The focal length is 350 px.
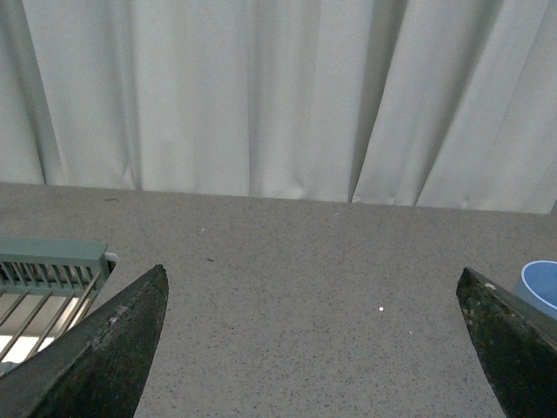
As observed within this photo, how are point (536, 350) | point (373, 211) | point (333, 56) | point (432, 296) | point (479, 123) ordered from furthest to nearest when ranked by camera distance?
point (373, 211) > point (479, 123) > point (333, 56) > point (432, 296) > point (536, 350)

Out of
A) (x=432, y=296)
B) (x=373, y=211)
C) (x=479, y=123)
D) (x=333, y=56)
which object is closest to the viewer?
(x=432, y=296)

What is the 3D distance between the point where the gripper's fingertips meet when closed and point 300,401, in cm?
29.7

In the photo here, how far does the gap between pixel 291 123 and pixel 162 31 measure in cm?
24.1

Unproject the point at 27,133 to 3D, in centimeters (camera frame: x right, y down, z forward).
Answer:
(-45.1, -14.5, 61.9)

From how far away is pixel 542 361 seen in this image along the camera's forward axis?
71 millimetres

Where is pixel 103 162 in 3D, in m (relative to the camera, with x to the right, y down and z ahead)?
(-0.328, -0.097, 0.647)

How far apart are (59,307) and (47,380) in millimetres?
500

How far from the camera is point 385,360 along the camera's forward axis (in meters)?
0.392

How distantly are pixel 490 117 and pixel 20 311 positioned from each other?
0.765 meters

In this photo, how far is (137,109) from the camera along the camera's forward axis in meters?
0.584

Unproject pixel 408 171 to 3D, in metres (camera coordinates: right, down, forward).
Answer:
(0.241, -0.080, 0.641)

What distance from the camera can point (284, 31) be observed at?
0.518 meters

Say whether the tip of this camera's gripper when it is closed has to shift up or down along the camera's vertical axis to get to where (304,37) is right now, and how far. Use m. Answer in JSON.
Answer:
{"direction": "up", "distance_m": 0.287}

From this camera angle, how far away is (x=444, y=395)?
0.362 meters

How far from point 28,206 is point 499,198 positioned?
34.10 inches

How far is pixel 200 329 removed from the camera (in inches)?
16.14

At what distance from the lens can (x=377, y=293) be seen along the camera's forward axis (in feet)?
1.560

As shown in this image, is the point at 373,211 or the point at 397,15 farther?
the point at 373,211

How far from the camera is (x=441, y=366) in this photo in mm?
390

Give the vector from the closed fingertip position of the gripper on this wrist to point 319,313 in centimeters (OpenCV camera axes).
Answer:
(4.4, 10.4, 33.9)

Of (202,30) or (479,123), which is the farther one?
(479,123)

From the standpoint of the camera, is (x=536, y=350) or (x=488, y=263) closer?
(x=536, y=350)

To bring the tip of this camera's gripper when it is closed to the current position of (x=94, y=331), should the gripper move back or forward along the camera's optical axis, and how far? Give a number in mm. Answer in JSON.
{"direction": "back", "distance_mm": 31}

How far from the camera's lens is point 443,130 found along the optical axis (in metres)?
0.601

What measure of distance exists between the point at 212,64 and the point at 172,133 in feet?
0.463

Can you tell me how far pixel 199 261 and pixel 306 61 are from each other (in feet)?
1.136
